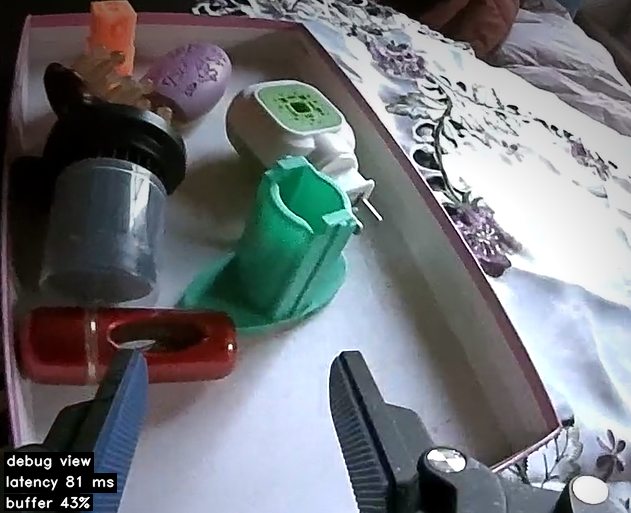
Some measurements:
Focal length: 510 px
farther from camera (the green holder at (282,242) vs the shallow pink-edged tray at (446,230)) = shallow pink-edged tray
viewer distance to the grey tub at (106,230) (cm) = 14.9
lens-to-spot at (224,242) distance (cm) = 21.3
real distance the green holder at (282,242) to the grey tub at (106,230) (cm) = 5.7
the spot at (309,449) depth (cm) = 16.9
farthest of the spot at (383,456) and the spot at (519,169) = spot at (519,169)
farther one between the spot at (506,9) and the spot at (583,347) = spot at (506,9)
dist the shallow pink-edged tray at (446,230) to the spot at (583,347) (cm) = 12.0
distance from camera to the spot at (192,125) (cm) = 25.4
